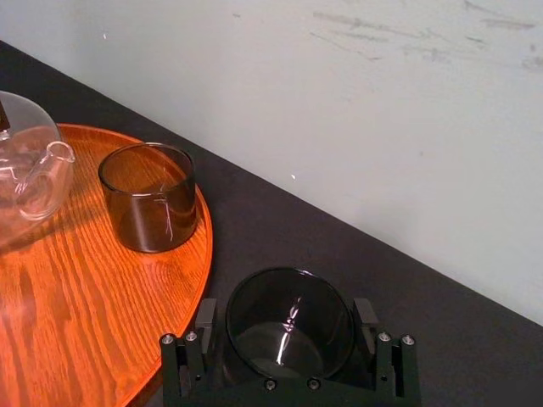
Q1. Who's farther from the camera here, point 59,188 or point 172,154?
a: point 59,188 b: point 172,154
A1. b: point 172,154

Q2. Is the tray at 86,279 less than 30 cm from the camera?
a: No b: Yes
A2. b: Yes

Q3. Determine whether point 475,190 is positioned farther from the camera than point 135,381.
a: Yes b: No
A3. a: Yes

Q4. what's the real distance point 197,261 to the tray at 86,279
a: 5.0 cm b: 7.8 cm
A4. b: 7.8 cm

Q5. Where along the depth axis is point 197,261, counting from the camera?
a: 6.8 cm b: 13.3 cm c: 25.7 cm
A5. c: 25.7 cm

Q6. Depth to point 526,379, please.
a: 39.1 cm b: 69.0 cm c: 22.2 cm
A6. c: 22.2 cm

